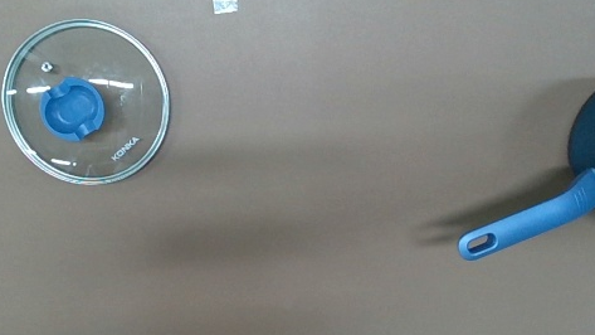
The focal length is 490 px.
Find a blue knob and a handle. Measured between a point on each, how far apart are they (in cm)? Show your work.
Blue knob: at (73, 111), depth ≈ 46.8 cm
Handle: at (588, 190), depth ≈ 47.1 cm
Offset in the image plane ≈ 50.5 cm
Depth offset = 47.1 - 46.8 = 0.3 cm
Straight-line distance = sqrt(offset in the image plane^2 + depth offset^2) = sqrt(50.5^2 + 0.3^2) = 50.5 cm
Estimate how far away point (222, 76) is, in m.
0.511
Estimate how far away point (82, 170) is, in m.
0.526
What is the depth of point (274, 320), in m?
0.582
